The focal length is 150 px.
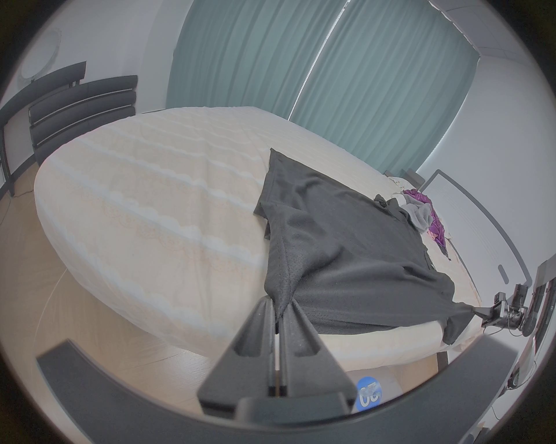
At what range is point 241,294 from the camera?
0.418 ft

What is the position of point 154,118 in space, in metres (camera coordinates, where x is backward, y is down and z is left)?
(-0.300, -0.298, 0.355)

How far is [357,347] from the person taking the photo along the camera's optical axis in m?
0.123

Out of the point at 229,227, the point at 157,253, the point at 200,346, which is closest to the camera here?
the point at 200,346

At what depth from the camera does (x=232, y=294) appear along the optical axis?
0.125m

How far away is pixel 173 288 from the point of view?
0.351 feet

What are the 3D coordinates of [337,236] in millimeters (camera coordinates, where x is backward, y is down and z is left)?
(-215, 22, -89)

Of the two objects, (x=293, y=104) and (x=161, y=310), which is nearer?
(x=161, y=310)

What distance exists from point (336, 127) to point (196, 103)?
5.509 ft

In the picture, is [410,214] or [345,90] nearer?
[410,214]

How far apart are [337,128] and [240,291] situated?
1.776 metres

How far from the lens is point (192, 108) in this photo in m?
0.472

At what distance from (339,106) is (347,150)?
49.2cm

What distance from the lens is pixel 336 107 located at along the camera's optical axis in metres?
1.245

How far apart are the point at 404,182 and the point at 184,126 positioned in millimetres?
1702

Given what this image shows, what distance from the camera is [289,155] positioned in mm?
418

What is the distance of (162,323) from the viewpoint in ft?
0.301

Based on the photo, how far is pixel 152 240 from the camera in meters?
0.121

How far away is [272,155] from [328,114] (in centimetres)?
146.8

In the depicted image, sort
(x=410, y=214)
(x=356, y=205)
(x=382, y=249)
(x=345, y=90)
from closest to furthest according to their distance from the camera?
(x=382, y=249) → (x=356, y=205) → (x=410, y=214) → (x=345, y=90)

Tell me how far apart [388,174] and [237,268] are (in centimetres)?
203.7

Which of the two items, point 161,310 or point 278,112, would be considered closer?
point 161,310

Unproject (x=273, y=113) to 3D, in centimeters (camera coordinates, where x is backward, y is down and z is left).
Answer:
(-140.5, -117.3, 5.1)
